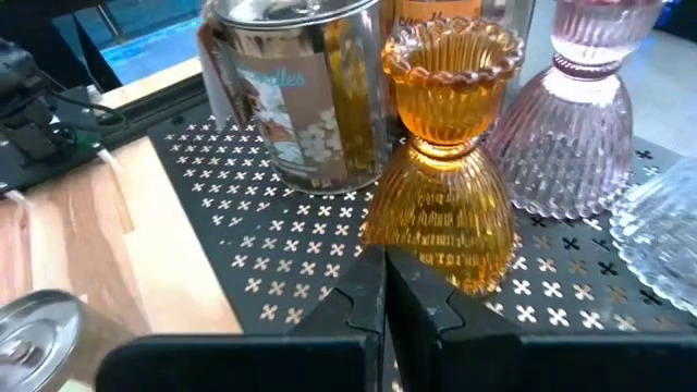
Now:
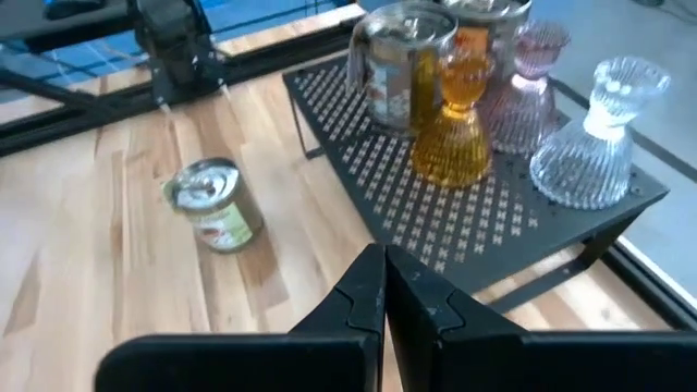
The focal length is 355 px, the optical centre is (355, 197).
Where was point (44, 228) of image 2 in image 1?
out of view
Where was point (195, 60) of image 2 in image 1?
[55, 122]
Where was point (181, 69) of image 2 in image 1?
[30, 138]
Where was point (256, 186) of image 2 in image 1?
[146, 300]
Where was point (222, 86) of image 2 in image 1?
[101, 152]
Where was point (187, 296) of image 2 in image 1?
out of view
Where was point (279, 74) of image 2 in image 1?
hidden
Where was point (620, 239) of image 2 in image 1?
out of view
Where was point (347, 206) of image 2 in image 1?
hidden
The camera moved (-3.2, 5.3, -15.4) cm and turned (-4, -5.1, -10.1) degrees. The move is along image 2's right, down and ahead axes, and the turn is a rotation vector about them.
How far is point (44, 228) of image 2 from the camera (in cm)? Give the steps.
Same point in image 1: out of view, so can't triangulate
Depth ≈ 47.1 cm
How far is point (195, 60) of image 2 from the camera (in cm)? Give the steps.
Same point in image 1: (55, 122)
Lens distortion: small
Corrected for the turn = (55, 122) rotated by (4, 5.1, 10.1) degrees = (118, 55)
Shift in x = 118 - 195 = -77 px
Pixels from centre = 118 - 355 = -237 px
Depth = (focal length * move right - pixels from centre * move ahead) / shift = (355 * (-3.2) - (-237) * (-15.4)) / (-77) = (-1136 - 3649.8) / (-77) = -4785.8 / (-77) = 62.2 cm
